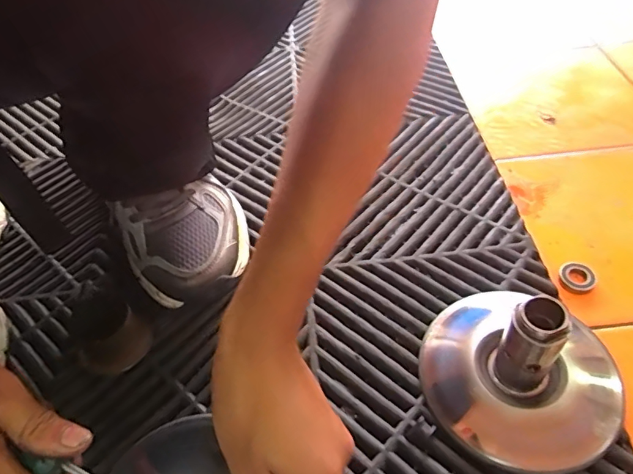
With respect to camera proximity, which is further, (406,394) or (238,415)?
(406,394)

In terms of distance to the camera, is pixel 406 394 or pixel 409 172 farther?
pixel 409 172

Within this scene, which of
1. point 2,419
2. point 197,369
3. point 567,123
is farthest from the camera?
point 567,123

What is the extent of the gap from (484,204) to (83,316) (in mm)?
379

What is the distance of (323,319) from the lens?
386mm

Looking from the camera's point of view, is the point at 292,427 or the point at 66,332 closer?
the point at 292,427

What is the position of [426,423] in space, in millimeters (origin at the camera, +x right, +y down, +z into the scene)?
(75, 128, 322)

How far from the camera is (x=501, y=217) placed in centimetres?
43.9

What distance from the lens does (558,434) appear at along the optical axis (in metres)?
0.30

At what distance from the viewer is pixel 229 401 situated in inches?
10.17

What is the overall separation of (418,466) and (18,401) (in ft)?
0.80

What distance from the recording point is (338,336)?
37.8 cm

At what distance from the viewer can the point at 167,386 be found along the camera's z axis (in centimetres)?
36.5

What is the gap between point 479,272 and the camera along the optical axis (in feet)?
1.31

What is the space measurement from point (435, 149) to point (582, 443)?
12.55 inches

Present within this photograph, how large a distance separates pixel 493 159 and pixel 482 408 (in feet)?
0.91

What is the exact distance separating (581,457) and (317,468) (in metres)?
0.17

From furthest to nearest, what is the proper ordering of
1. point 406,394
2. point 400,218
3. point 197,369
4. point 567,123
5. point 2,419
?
point 567,123 > point 400,218 > point 197,369 > point 406,394 > point 2,419

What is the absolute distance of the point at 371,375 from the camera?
0.35 meters

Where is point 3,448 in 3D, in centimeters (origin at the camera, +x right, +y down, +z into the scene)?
(-16.8, 11.4, 25.3)

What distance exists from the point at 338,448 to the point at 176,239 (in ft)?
0.70

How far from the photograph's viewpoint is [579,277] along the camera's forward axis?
0.39 meters

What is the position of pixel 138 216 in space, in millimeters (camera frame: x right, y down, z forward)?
(-147, -17, 389)
